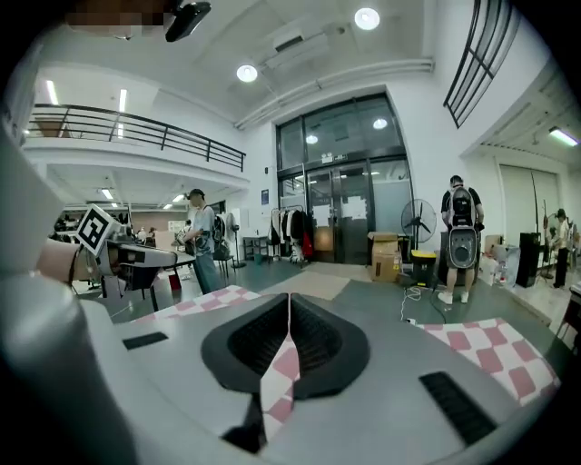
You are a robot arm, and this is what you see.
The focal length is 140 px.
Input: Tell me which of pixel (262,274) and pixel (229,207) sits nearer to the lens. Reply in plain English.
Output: The nearer one is pixel (262,274).
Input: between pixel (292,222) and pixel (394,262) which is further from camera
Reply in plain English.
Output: Pixel (292,222), it's more distant.
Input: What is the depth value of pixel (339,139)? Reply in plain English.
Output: Depth: 3.21 m.
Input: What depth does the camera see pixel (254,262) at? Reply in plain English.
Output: Maybe 3.95 m.
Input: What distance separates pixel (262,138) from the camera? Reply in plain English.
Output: That's 4.06 m.
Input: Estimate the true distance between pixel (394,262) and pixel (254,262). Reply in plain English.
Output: Straight line: 3.48 m.
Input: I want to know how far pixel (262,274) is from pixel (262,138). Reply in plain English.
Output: They're about 4.19 m apart.
